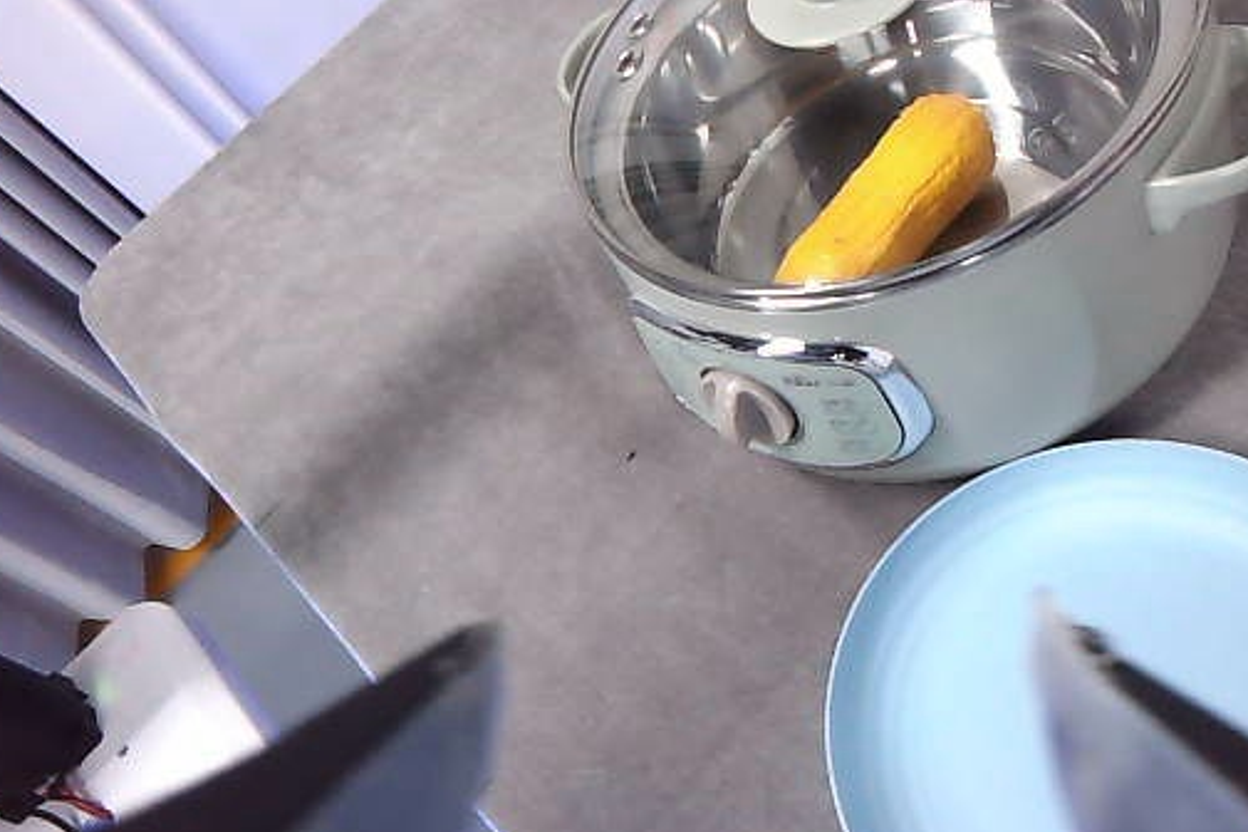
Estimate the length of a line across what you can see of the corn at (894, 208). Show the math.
Physical size ≈ 4.1 cm
Edges: (853, 174), (931, 239)
Size in pixels = sqrt((931 - 853)^2 + (239 - 174)^2) = 102 px
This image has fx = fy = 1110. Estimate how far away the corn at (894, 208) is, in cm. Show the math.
Depth = focal length * physical size / size in pixels = 1110 * 4.1 / 102 = 44.6 cm
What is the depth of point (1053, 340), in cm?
37.8
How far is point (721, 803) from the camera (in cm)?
41.9
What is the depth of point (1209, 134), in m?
0.36
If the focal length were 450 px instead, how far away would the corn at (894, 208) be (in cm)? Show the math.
Depth = focal length * physical size / size in pixels = 450 * 4.1 / 102 = 18.1 cm
